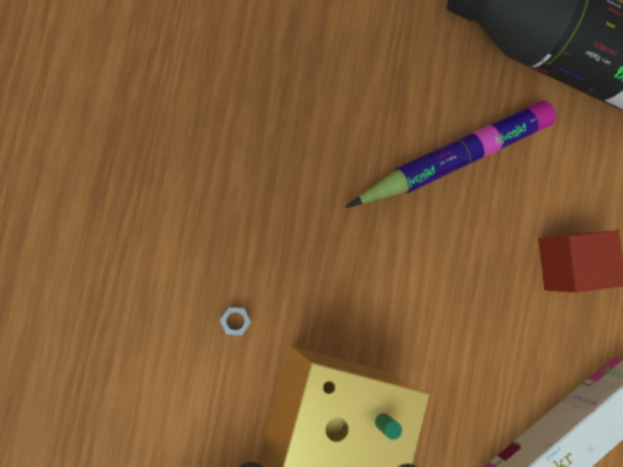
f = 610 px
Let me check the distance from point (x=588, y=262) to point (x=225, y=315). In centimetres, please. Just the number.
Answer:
18.1
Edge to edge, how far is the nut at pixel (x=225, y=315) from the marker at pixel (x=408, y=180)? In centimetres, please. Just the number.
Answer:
7.0
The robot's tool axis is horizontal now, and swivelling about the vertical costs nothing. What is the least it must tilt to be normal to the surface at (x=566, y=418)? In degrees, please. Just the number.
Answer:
0
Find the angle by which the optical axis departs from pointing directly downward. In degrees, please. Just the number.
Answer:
11
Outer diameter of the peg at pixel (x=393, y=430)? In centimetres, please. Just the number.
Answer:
0.7
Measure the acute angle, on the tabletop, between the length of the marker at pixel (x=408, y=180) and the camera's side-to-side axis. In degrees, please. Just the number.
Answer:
25
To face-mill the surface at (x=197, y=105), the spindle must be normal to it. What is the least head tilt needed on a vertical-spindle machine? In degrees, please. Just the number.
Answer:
0
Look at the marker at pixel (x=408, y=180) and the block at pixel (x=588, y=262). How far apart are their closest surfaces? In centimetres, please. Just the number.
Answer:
5.2
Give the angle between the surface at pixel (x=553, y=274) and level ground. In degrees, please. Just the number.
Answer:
90
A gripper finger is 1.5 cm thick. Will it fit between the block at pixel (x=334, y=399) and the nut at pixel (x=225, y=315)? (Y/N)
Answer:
Y
